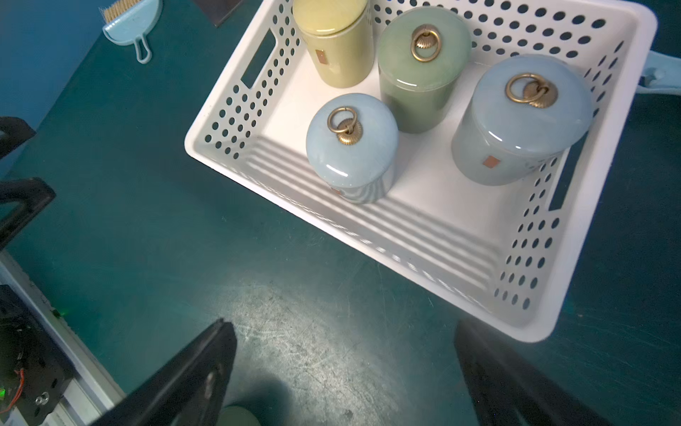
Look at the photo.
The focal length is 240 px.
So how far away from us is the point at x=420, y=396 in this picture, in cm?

23.2 centimeters.

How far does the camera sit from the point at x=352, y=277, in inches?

10.5 inches.

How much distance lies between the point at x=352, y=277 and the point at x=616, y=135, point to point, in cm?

24.4 centimeters.

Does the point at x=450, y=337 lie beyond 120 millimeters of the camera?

Yes.

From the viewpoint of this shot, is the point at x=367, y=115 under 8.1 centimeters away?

No.

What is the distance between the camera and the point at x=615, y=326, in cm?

21.4 centimeters.

